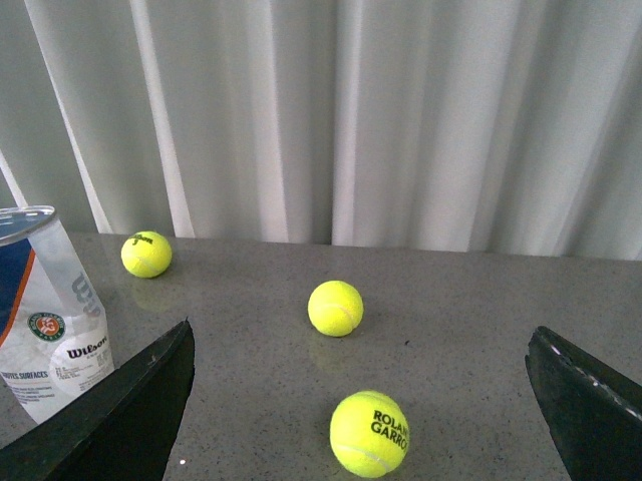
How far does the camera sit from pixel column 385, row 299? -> 0.567 metres.
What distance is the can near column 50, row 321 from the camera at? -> 0.294 metres.
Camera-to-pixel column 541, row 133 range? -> 0.600 metres.
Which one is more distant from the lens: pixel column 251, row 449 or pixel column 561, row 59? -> Pixel column 561, row 59.
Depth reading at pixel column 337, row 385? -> 0.432 metres.
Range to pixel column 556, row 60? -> 0.546 metres.
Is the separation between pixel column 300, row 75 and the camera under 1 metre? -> Yes.
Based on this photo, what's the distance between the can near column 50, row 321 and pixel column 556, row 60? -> 0.661 metres.
